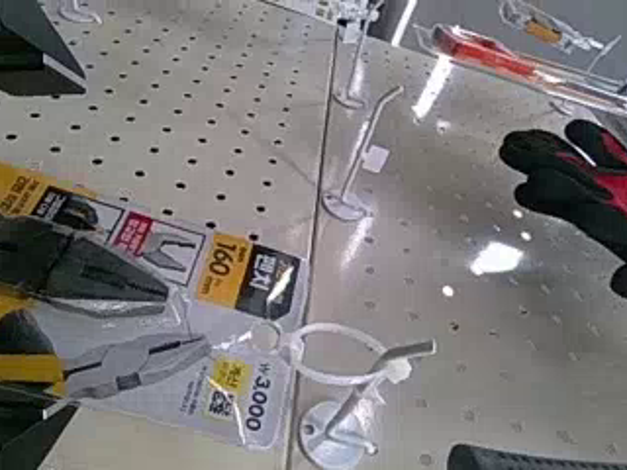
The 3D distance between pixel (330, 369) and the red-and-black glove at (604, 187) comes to twenty-two centimetres.
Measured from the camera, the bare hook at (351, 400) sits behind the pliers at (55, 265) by five centimetres.
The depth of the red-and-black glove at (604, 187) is twenty-nine centimetres.
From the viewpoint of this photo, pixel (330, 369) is twenty-three centimetres away.
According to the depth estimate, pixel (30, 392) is eleven centimetres from the camera.
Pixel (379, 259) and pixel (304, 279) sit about fifteen centimetres from each other.
